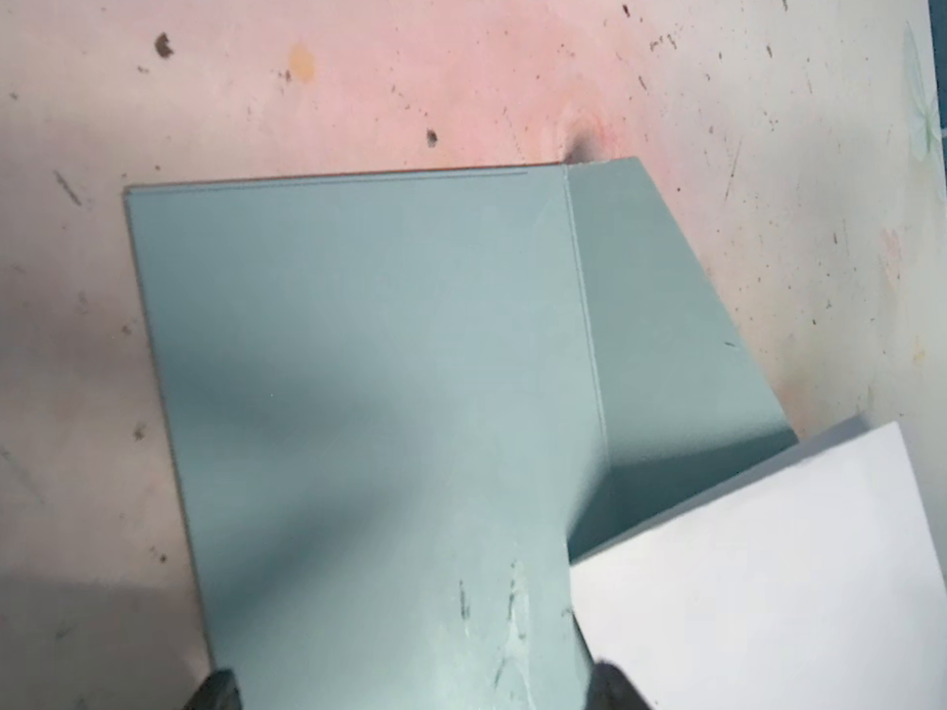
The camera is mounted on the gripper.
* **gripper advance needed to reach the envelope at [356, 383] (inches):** 2
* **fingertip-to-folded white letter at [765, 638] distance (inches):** 4
